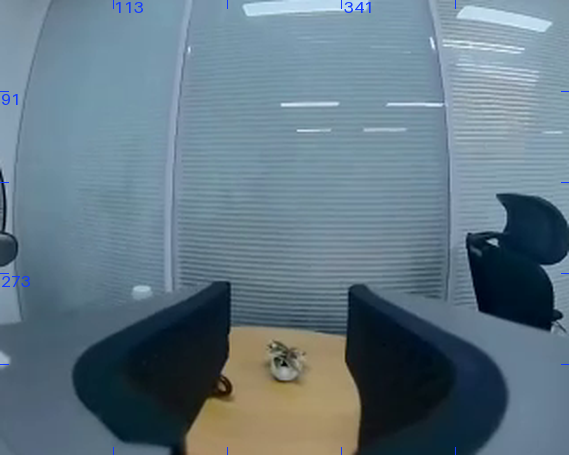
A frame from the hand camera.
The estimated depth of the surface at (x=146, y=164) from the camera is 102cm.
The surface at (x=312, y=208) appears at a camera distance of 95cm.
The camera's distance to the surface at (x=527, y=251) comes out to 55cm.
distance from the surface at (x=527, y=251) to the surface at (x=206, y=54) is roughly 127cm
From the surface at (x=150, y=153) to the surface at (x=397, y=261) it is 104cm.
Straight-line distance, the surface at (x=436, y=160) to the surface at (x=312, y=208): 48cm.
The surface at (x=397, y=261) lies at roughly 93cm from the camera.
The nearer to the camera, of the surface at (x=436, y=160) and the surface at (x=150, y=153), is the surface at (x=436, y=160).
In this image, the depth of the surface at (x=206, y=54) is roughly 93cm.
